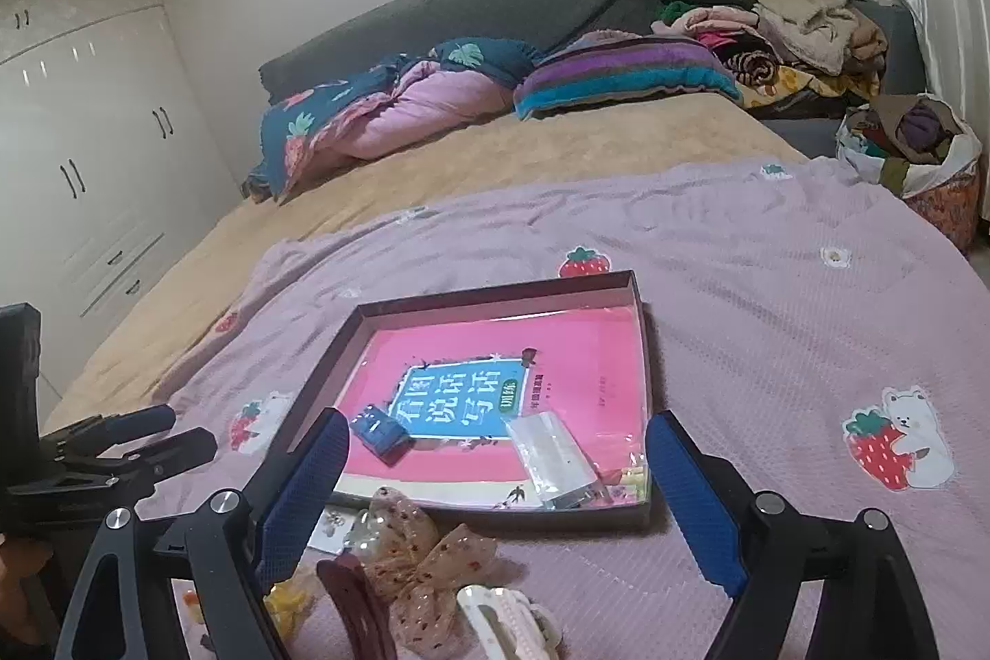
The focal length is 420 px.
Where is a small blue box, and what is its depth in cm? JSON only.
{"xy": [381, 430], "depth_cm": 32.0}
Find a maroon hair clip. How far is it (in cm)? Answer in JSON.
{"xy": [360, 629], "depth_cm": 19.7}
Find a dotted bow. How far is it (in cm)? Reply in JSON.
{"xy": [426, 574], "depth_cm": 20.5}
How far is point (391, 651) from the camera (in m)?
0.188
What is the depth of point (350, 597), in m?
0.206
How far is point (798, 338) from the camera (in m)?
0.282
